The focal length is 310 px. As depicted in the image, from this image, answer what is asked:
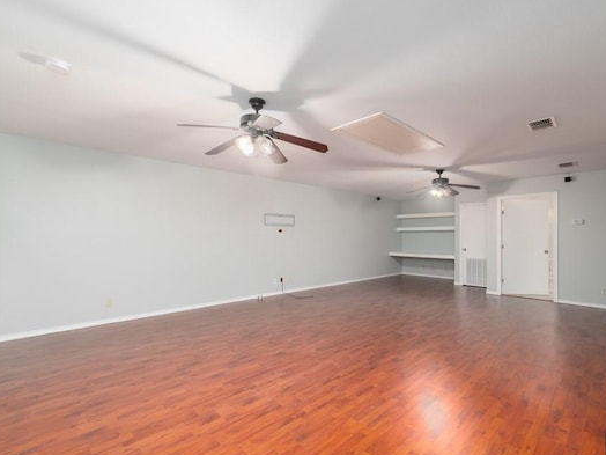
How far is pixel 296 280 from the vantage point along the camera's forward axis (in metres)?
7.09

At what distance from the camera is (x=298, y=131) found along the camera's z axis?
3567 mm

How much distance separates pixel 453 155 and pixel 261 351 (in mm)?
3727

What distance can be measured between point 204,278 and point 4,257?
2.55 m

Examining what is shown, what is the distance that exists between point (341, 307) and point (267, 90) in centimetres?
403

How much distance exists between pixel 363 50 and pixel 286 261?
17.5 feet

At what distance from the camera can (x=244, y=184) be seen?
20.3ft

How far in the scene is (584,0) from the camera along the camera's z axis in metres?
1.45

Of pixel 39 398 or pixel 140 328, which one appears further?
pixel 140 328

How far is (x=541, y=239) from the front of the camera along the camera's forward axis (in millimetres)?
6078

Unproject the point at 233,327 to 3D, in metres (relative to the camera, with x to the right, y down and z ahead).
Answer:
(-0.97, 1.40, 4.40)

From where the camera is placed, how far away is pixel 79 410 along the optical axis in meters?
2.39

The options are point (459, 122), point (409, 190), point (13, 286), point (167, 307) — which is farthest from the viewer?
point (409, 190)

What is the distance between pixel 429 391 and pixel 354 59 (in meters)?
2.62

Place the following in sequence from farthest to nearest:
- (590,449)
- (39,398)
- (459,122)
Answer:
(459,122), (39,398), (590,449)

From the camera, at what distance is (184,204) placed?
544cm

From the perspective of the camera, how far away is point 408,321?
452 cm

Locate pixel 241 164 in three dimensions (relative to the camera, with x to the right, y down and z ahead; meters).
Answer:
(-1.05, -1.08, 5.39)

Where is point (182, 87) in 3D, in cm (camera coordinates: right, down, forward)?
(-99, -116, 260)

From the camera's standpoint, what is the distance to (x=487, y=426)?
6.52 ft

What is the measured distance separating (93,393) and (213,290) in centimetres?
311

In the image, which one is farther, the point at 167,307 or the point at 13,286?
the point at 167,307

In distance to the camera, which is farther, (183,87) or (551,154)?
(551,154)
